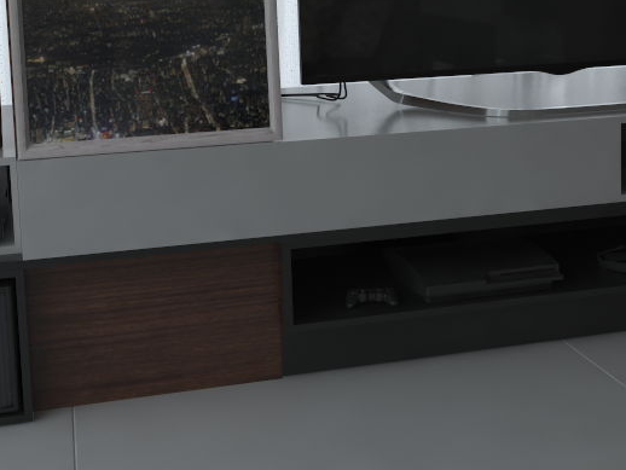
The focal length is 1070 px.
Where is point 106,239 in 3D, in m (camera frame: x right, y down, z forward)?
(-0.39, 0.01, 2.06)

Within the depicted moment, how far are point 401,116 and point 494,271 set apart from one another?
393 mm

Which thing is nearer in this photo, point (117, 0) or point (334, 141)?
point (117, 0)

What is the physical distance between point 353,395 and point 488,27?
0.86 meters

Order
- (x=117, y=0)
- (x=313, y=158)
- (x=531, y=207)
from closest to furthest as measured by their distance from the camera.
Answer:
(x=117, y=0), (x=313, y=158), (x=531, y=207)

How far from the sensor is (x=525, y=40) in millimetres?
2385

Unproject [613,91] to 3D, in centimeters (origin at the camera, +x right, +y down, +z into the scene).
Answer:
(76, -36, 266)

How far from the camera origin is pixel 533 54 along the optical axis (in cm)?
240

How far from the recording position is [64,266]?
2113mm

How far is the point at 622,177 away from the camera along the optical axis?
234 centimetres

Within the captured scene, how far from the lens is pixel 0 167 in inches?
85.7

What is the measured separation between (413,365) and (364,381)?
0.13 metres

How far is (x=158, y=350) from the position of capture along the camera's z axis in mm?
2199

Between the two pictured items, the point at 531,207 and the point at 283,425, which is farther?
the point at 531,207

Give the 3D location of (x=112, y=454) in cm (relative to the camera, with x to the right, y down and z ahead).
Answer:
(-35, 38, 197)

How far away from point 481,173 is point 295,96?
0.67 meters

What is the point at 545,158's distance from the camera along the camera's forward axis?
2238 millimetres

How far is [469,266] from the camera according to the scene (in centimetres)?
232

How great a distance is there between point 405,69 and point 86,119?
28.4 inches

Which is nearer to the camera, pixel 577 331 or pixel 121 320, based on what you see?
pixel 121 320

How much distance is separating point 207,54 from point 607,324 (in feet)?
3.59

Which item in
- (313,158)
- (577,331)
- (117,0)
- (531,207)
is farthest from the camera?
(577,331)

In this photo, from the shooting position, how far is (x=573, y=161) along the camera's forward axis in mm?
2256
